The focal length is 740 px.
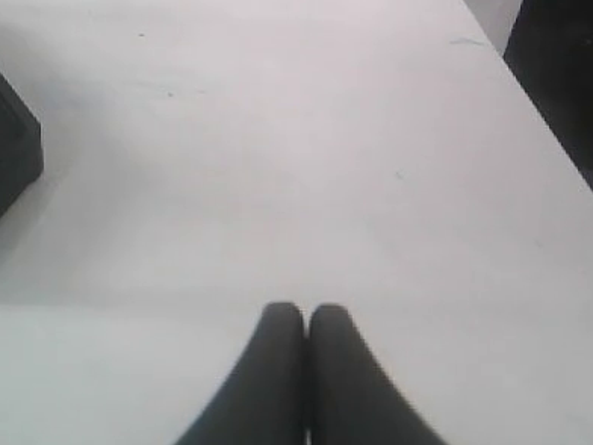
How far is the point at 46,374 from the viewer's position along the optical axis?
11.77 inches

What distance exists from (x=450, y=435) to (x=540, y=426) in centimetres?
3.9

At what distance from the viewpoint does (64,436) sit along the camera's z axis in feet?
0.917

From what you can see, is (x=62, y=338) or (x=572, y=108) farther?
(x=572, y=108)

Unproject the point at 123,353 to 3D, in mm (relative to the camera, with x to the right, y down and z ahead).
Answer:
(-71, 53, 311)

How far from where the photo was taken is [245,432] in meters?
0.082

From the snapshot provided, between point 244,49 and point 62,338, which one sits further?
point 244,49

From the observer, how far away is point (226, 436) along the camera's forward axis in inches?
3.21

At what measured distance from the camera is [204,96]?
0.467m

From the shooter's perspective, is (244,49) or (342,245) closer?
(342,245)

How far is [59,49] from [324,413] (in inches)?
17.78

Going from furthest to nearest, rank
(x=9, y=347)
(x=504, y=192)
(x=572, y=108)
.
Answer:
(x=572, y=108), (x=504, y=192), (x=9, y=347)

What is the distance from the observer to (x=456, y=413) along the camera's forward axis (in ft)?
1.000

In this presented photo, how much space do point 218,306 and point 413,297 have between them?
91 mm

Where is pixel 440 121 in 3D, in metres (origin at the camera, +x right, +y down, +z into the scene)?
(0.094, -0.065, 0.479)

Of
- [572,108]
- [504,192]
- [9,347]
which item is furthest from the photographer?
[572,108]

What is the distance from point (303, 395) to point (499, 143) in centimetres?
40.4

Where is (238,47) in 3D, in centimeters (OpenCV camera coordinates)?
(-4.2, -12.5, 52.6)

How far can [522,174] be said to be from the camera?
1.454 ft

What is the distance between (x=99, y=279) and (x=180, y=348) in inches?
2.15

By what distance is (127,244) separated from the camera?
1.172ft

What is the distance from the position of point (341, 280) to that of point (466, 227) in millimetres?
85

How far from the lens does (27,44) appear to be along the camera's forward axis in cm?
49.1
